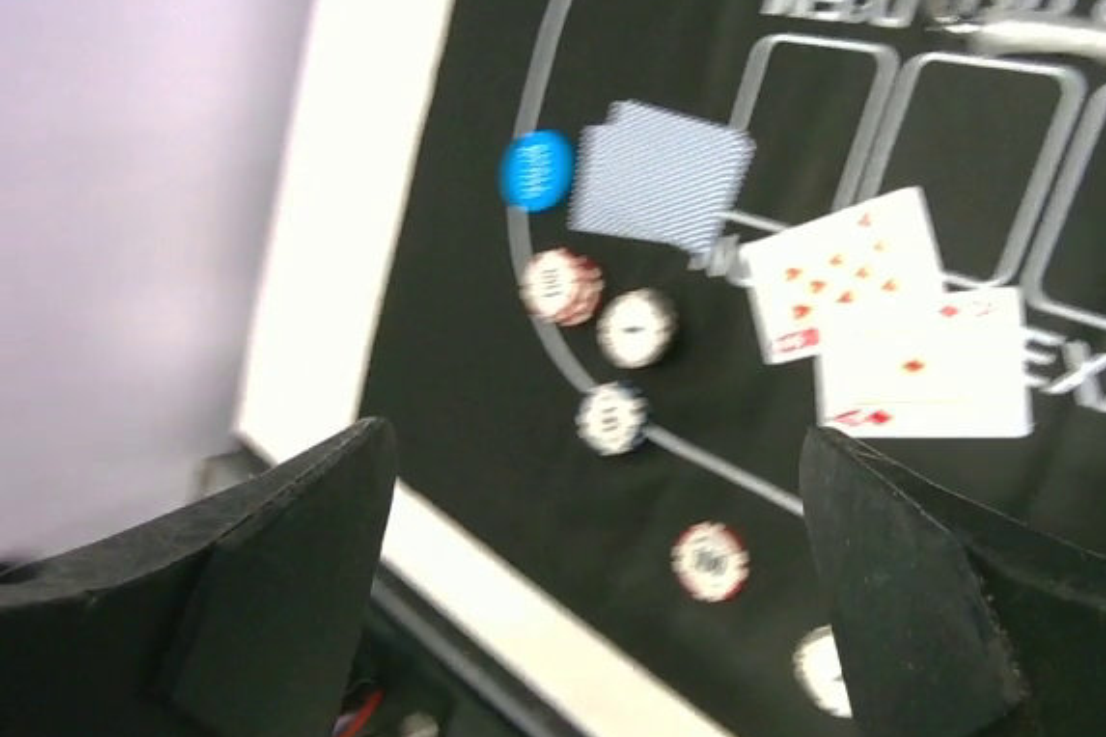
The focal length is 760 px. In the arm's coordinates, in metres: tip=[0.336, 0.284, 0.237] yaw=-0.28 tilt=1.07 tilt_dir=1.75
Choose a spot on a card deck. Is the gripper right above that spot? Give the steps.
Card deck: at (937, 373)
Spot straight below the gripper: (938, 402)
Offset right in the image ≈ 0.000 m
Offset up in the image ≈ 0.012 m
Image right, in the arm's axes = (cos(yaw), sin(yaw)) = (cos(-0.28), sin(-0.28)) = (0.961, -0.276)
Image up, in the arm's axes = (-sin(yaw), cos(yaw)) = (0.276, 0.961)
Move = offset right · image right + offset up · image up = 0.000 · (0.961, -0.276) + 0.012 · (0.276, 0.961) = (0.003, 0.012) m
Target = tip + move = (0.336, 0.284) + (0.003, 0.012) = (0.339, 0.296) m
Length of the move = √(0.003² + 0.012²) = 0.012 m
Lined up (within 0.02 m)? 0.012 < 0.02, so yes
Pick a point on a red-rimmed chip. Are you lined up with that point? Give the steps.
Red-rimmed chip: at (709, 556)
Spot straight below the gripper: (938, 402)
Offset right in the image ≈ -0.116 m
Offset up in the image ≈ -0.084 m
Image right, in the arm's axes = (cos(yaw), sin(yaw)) = (cos(-0.28), sin(-0.28)) = (0.961, -0.276)
Image up, in the arm's axes = (-sin(yaw), cos(yaw)) = (0.276, 0.961)
Move = offset right · image right + offset up · image up = -0.116 · (0.961, -0.276) + (-0.084) · (0.276, 0.961) = (-0.135, -0.049) m
Target = tip + move = (0.336, 0.284) + (-0.135, -0.049) = (0.201, 0.235) m
Length of the move = √((-0.135)² + (-0.049)²) = 0.144 m
Lined up (within 0.02 m)? 0.144 ≥ 0.02, so no
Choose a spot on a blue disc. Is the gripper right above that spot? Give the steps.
Blue disc: at (537, 163)
Spot straight below the gripper: (938, 402)
Offset right in the image ≈ -0.232 m
Offset up in the image ≈ 0.141 m
Image right, in the arm's axes = (cos(yaw), sin(yaw)) = (cos(-0.28), sin(-0.28)) = (0.961, -0.276)
Image up, in the arm's axes = (-sin(yaw), cos(yaw)) = (0.276, 0.961)
Move = offset right · image right + offset up · image up = -0.232 · (0.961, -0.276) + 0.141 · (0.276, 0.961) = (-0.184, 0.200) m
Target = tip + move = (0.336, 0.284) + (-0.184, 0.200) = (0.152, 0.484) m
Length of the move = √((-0.184)² + 0.200²) = 0.272 m
Lined up (within 0.02 m)? 0.272 ≥ 0.02, so no
